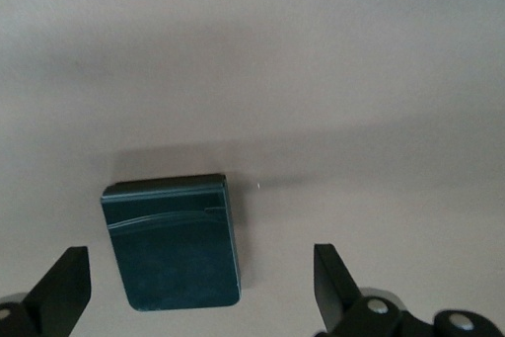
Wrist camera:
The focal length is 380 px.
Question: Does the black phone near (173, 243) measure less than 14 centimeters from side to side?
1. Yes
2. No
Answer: 1.

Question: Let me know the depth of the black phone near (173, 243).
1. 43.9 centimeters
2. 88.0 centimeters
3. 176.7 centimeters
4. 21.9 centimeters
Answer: 4.

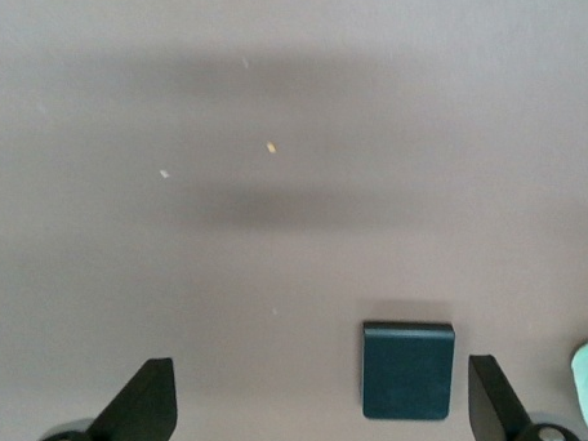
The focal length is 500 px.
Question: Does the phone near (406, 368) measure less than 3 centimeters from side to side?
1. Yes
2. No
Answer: 2.

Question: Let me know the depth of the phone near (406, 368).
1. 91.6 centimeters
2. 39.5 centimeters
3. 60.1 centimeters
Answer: 2.

